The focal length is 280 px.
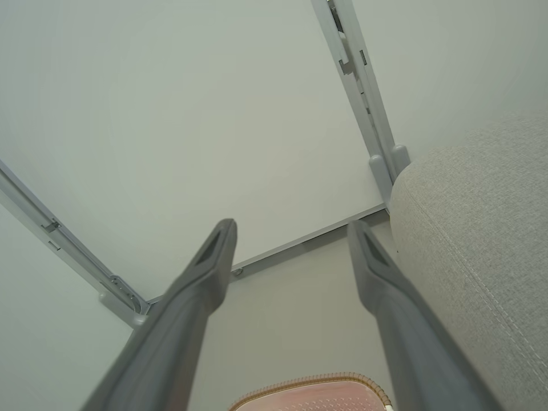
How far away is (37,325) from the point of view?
2.284 feet

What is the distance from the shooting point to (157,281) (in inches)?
40.15

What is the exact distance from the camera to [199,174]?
2.689 ft

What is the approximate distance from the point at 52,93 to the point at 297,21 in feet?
2.118

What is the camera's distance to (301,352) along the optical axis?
2.194 feet

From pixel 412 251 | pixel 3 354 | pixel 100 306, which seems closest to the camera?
pixel 412 251

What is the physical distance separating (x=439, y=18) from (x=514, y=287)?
0.655 m

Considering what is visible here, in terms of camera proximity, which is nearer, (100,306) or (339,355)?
(339,355)

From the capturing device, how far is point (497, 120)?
0.409 meters

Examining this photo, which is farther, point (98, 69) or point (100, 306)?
point (100, 306)

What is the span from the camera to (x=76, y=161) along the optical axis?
806 millimetres

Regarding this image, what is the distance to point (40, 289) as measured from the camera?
2.406 feet

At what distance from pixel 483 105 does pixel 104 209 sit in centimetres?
112.0

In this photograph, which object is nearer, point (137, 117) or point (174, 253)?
point (137, 117)

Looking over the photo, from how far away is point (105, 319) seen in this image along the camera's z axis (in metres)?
0.869

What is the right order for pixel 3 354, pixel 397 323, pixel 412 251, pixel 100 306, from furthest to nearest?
pixel 100 306 → pixel 3 354 → pixel 412 251 → pixel 397 323

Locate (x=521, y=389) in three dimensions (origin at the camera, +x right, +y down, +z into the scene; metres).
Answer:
(0.184, 0.137, 0.194)

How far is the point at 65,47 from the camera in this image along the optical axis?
66.3 centimetres

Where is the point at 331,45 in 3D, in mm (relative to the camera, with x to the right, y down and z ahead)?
(137, -381, 656)

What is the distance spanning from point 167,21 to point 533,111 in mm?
729

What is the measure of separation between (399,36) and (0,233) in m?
1.093

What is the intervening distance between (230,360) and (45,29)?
0.948 m

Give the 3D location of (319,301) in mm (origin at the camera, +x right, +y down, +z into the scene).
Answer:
(125, 264, 763)
